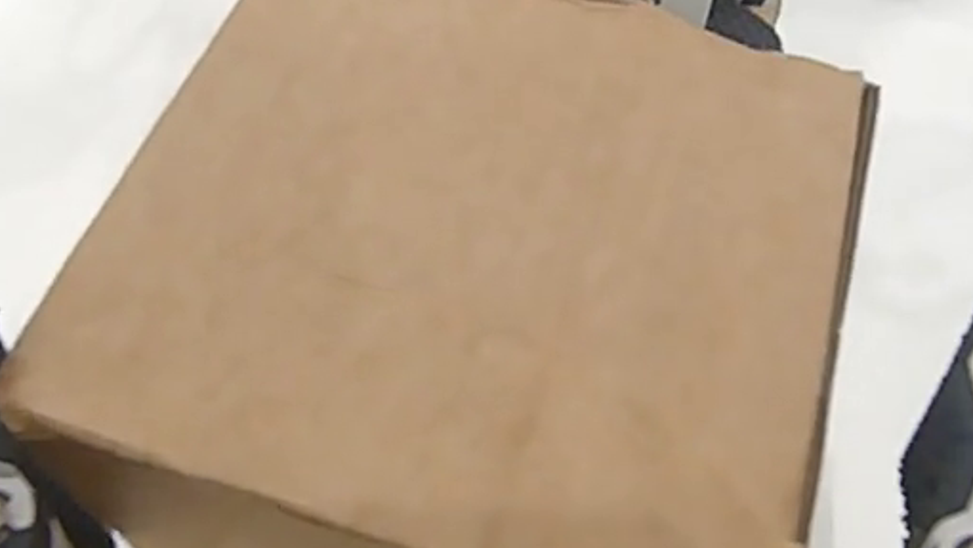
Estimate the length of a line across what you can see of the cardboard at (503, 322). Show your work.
True size ≈ 8.5 cm
Edges: (157, 123), (812, 501)
Apparent size = sqrt((812 - 157)^2 + (501 - 123)^2) = 756 px
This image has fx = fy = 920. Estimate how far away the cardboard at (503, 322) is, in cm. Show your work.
Distance from the camera = focal length * true size / apparent size = 920 * 8.5 / 756 = 10.3 cm
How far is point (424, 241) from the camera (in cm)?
10.6
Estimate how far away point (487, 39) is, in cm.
12.1
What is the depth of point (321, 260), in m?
0.103
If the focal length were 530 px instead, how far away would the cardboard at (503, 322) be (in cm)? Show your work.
Distance from the camera = focal length * true size / apparent size = 530 * 8.5 / 756 = 6.0 cm
